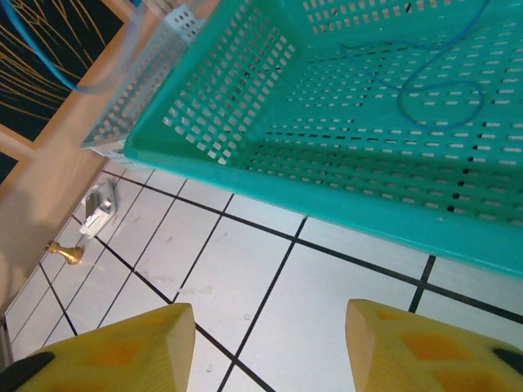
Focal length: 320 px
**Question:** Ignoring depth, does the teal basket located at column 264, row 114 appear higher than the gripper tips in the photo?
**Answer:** yes

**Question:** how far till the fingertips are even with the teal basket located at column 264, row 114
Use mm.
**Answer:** 294 mm

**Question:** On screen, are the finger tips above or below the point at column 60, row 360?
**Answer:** above

